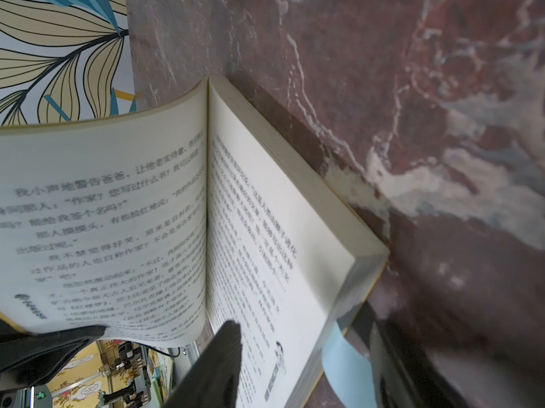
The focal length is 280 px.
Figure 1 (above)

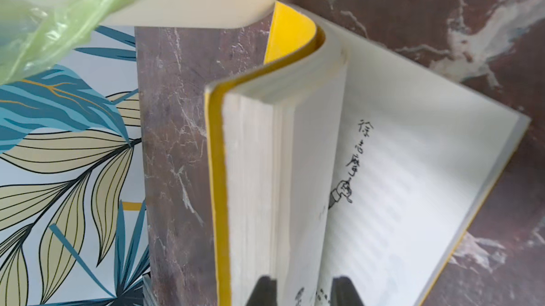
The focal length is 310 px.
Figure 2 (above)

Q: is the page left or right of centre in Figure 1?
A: left
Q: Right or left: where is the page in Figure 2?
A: right
